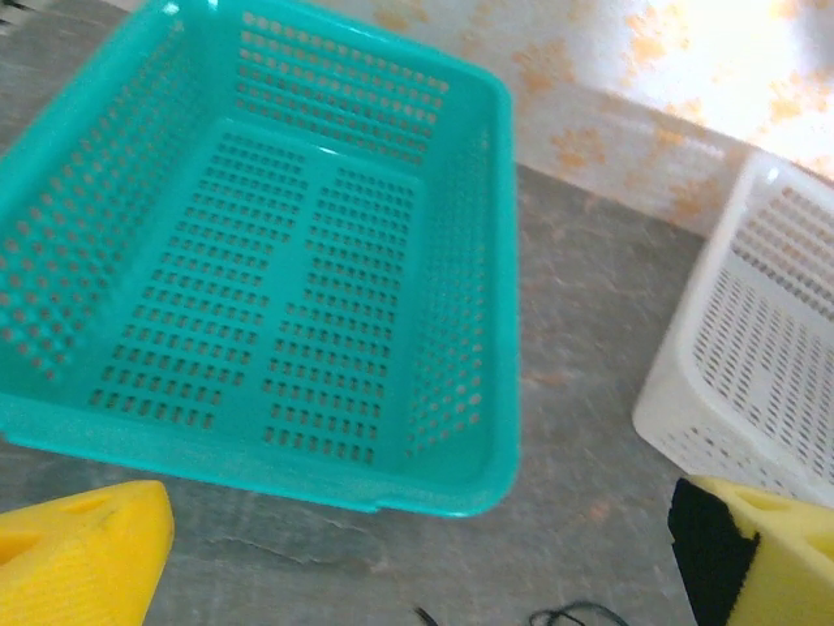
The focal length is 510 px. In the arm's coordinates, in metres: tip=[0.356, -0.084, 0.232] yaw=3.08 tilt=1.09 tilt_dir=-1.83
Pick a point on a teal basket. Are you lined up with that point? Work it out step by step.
Teal basket: pixel (258, 296)
Spot straight below the gripper: (275, 609)
Offset right in the picture ≈ -0.039 m
Offset up in the picture ≈ 0.187 m
Picture right, in the arm's axes = (cos(yaw), sin(yaw)) = (cos(3.08), sin(3.08)) = (-0.998, 0.062)
Picture up, in the arm's axes = (-sin(yaw), cos(yaw)) = (-0.062, -0.998)
Move = offset right * picture right + offset up * picture up = -0.039 * (-0.998, 0.062) + 0.187 * (-0.062, -0.998) = (0.027, -0.189) m
New position = tip + move = (0.356, -0.084) + (0.027, -0.189) = (0.383, -0.273) m
Distance to move = sqrt(0.027^2 + (-0.189)^2) = 0.191 m
Lined up (within 0.02 m)? 0.191 >= 0.02, so no
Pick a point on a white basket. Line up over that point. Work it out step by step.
White basket: pixel (734, 431)
Spot straight below the gripper: (275, 609)
Offset right in the picture ≈ 0.230 m
Offset up in the picture ≈ 0.084 m
Picture right, in the arm's axes = (cos(yaw), sin(yaw)) = (cos(3.08), sin(3.08)) = (-0.998, 0.062)
Picture up, in the arm's axes = (-sin(yaw), cos(yaw)) = (-0.062, -0.998)
Move = offset right * picture right + offset up * picture up = 0.230 * (-0.998, 0.062) + 0.084 * (-0.062, -0.998) = (-0.235, -0.070) m
New position = tip + move = (0.356, -0.084) + (-0.235, -0.070) = (0.121, -0.154) m
Distance to move = sqrt((-0.235)^2 + (-0.070)^2) = 0.245 m
Lined up to begin with (within 0.02 m)? 0.245 >= 0.02, so no
